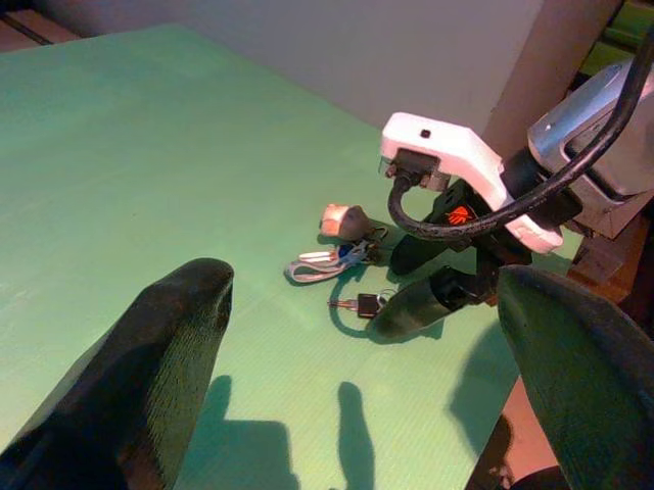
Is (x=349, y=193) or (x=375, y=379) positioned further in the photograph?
(x=349, y=193)

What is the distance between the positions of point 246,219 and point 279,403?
155 mm

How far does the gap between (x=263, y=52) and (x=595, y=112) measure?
1.400ft

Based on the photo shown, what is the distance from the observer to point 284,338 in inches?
10.70

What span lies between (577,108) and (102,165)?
13.96 inches

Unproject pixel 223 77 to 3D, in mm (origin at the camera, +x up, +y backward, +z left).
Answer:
(211, -497, 129)

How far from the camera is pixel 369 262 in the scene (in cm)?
32.4

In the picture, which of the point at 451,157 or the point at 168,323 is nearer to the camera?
the point at 168,323

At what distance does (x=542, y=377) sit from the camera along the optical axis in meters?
0.083

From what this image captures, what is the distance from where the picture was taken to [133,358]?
0.061 meters

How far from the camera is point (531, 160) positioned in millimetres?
202

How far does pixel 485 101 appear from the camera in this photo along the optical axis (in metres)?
0.388

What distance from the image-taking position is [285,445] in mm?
229

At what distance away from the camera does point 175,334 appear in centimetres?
6.7

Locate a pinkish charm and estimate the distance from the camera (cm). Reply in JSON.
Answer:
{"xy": [344, 218], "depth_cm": 32.0}

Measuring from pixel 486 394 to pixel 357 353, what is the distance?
88 mm

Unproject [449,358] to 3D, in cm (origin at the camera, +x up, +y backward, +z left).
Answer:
(-7.4, -28.2, -8.2)

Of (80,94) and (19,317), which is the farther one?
(80,94)
